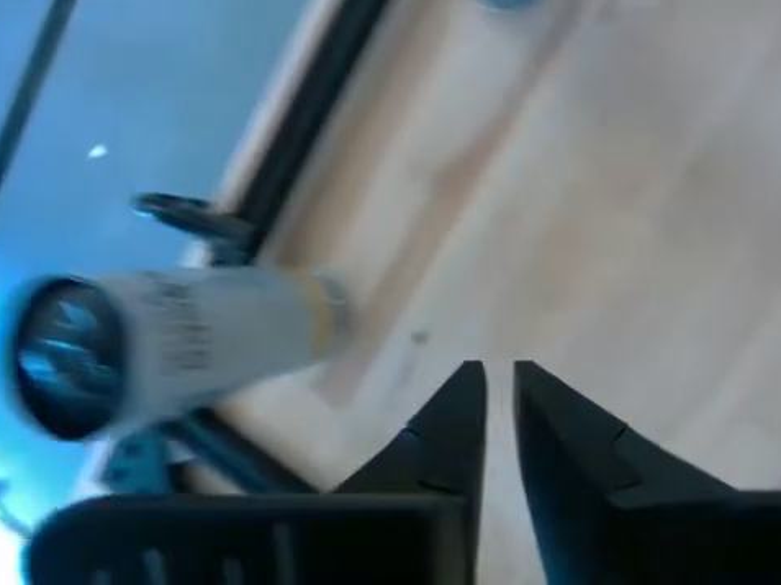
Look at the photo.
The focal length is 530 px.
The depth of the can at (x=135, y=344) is 179 mm.
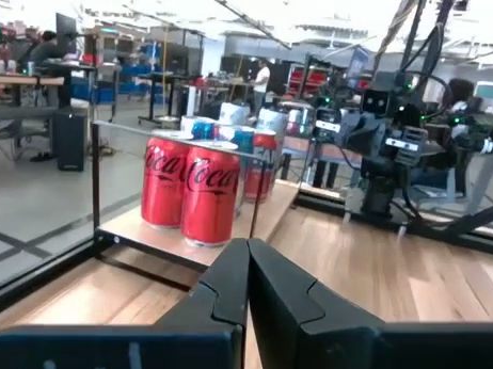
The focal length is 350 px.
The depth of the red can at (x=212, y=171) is 399 mm.
